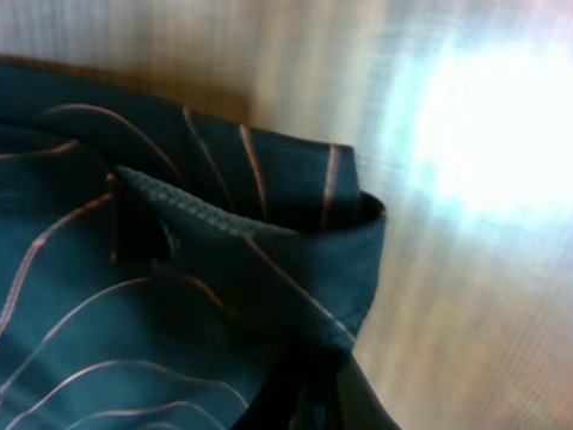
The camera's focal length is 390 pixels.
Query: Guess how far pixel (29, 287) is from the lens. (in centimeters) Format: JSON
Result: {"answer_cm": 10.1}
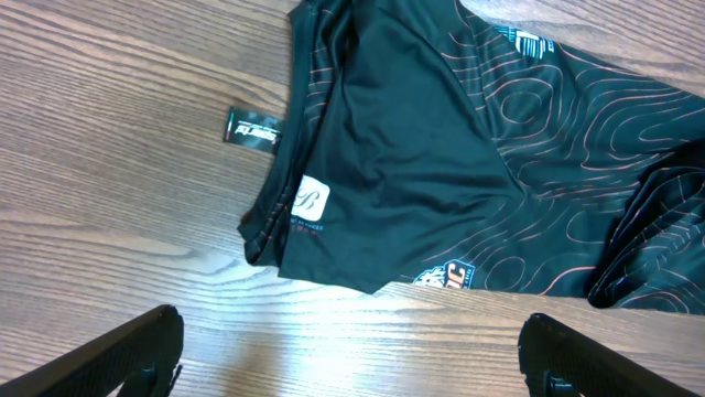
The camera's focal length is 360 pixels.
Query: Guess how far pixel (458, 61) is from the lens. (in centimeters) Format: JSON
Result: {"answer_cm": 28.5}
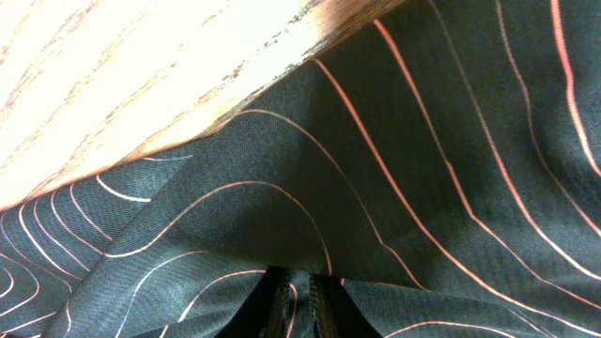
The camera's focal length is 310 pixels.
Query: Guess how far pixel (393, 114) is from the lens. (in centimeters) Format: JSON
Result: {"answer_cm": 7.3}
